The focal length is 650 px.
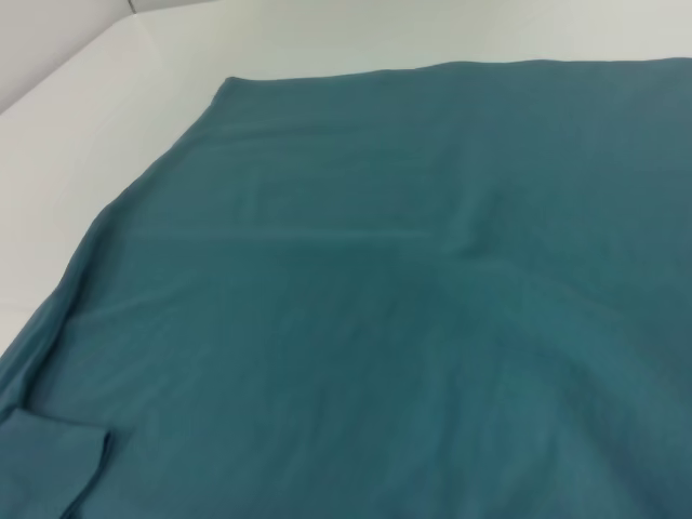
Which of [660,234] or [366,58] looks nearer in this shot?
[660,234]

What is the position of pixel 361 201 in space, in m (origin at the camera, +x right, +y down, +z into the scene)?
(0.007, -0.044, 0.479)

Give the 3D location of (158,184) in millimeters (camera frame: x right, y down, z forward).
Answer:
(-170, -68, 579)

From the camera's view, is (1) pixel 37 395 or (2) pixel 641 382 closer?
(2) pixel 641 382

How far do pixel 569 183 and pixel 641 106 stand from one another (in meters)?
0.101

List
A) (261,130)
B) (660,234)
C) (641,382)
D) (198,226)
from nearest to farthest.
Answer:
(641,382) → (660,234) → (198,226) → (261,130)

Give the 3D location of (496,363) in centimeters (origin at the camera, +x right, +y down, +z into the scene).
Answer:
(7.4, 5.2, 33.6)

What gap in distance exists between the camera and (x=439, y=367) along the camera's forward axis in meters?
0.344

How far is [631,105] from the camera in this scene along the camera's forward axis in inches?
18.98

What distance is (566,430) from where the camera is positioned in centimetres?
29.8

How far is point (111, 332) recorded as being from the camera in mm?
441

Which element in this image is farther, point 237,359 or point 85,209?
point 85,209

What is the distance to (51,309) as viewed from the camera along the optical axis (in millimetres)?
476

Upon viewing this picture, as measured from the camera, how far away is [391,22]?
28.53 inches

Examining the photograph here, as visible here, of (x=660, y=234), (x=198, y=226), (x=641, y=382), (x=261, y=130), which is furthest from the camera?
(x=261, y=130)

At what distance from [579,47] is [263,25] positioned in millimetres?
415

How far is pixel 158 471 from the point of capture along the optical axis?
0.343m

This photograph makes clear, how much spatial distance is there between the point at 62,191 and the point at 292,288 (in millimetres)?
326

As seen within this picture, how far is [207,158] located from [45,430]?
0.287m

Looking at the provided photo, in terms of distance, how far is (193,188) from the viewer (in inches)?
22.03

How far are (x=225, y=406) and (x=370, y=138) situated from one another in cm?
27.2

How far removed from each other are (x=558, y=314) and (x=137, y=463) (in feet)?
0.778

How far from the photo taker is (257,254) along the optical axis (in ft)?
1.520
